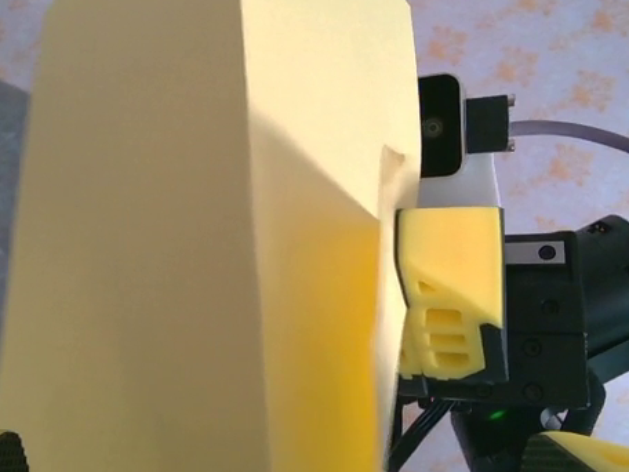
Q: Using depth, how far is the point at <4, 211> from the point at <621, 342>?
A: roughly 566 mm
Q: Depth ordering question: the point at <4, 211> in front of the point at <495, 384> relative to the camera? Reply YES or NO.
A: NO
Q: What depth would a depth sensor at the camera report for the point at <557, 345>?
A: The camera is 190 mm from the point at <557, 345>.
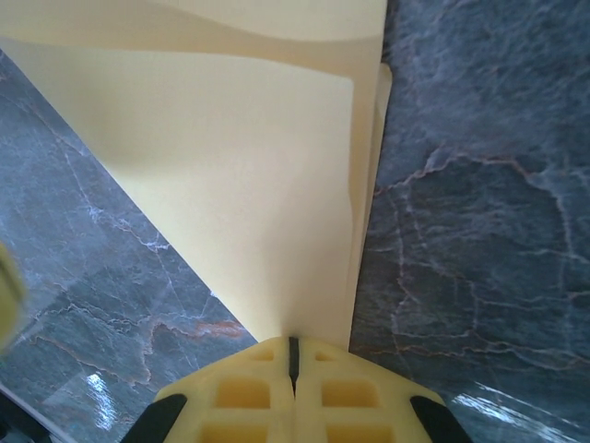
Q: Using depth, how far is the point at <4, 323> from the point at <118, 225>?
A: roughly 58 mm
Q: Depth ordering question: the point at <14, 239> in front of the point at <15, 122> relative to the camera? Reply YES or NO.
A: NO
Q: What depth would a depth sensor at the camera report for the point at <4, 323>?
A: The camera is 55 mm from the point at <4, 323>.
